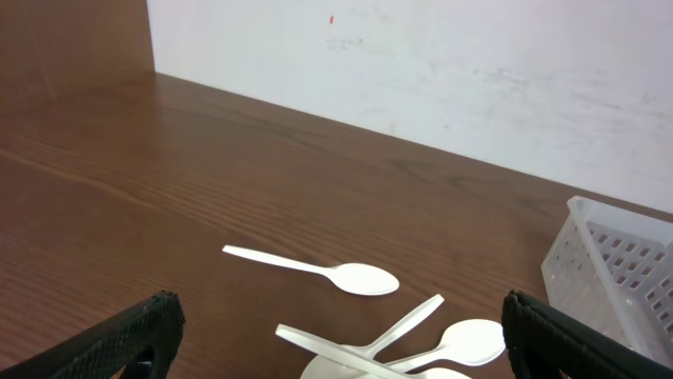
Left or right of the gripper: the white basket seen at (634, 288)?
With the gripper as reference, the white basket seen at (634, 288) sits to the right.
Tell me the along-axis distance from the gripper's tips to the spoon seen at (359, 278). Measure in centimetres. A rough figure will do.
Only counting the approach direction, the spoon seen at (359, 278) is forward of the fingertip plane by 18 cm.
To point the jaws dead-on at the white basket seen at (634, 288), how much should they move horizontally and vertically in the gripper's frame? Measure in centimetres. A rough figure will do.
The in-plane displacement from the gripper axis to the white basket seen at (634, 288) amounts to 32 cm right and 18 cm down.
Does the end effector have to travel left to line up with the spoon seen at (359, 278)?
no
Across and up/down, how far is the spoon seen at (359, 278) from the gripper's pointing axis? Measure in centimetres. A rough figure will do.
The alignment correction needed for the spoon seen at (359, 278) in gripper coordinates is 2 cm right and 14 cm down.
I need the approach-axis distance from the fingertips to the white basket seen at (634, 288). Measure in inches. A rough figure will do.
Along the gripper's pointing direction, the white basket seen at (634, 288) lies ahead of the fingertips by 8 in.
